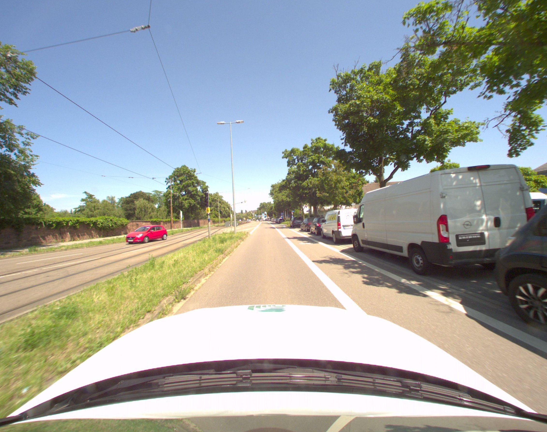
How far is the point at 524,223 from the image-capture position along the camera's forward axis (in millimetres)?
3337

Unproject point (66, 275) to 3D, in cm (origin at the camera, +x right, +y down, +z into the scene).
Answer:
(-685, 193, 745)

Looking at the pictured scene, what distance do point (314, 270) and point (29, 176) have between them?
863 inches

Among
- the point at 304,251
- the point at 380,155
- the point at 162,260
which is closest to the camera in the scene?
the point at 162,260

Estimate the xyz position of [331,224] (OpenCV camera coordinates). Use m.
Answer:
(3.32, 0.48, 13.54)

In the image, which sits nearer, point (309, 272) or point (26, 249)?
point (309, 272)

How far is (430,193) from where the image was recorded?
550 cm

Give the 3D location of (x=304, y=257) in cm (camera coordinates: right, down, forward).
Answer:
(116, 152, 887)

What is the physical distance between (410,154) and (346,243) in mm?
5369

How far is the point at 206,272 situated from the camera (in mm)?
6387

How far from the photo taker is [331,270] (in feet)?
21.8

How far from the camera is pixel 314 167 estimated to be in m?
31.9

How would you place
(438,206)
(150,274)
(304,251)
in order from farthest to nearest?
(304,251) → (150,274) → (438,206)

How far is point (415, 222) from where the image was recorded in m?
6.05

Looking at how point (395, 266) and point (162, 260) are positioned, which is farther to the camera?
point (162, 260)

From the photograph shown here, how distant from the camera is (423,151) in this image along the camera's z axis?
474 inches

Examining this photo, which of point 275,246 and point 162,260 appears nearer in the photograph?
point 162,260

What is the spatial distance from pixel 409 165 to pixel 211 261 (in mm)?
10503

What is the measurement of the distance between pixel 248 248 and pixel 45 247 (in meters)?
18.6

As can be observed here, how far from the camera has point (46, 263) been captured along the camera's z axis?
1019 centimetres

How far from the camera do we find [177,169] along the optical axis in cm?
6026

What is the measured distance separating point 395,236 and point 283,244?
23.1 ft

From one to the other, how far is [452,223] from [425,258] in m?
1.05
